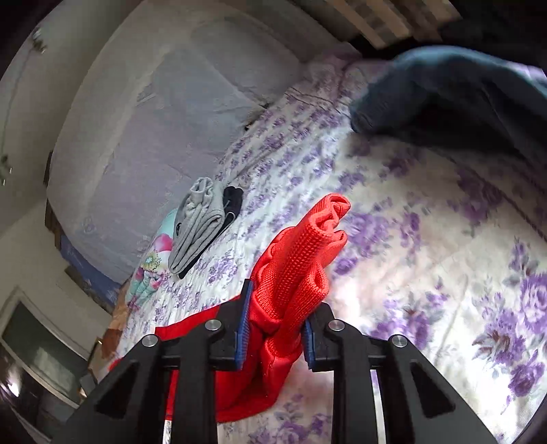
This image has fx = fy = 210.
> Is the bunched ribbed cuff at (301, 260) in excess of 2 inches from the lens? True or false?
True
> Let me know the depth of the surface at (106, 297). In inches, please. Digits only.
54.1
> In this picture, how far from the camera is the surface at (249, 382)? In inches, please. Digits only.
4.5
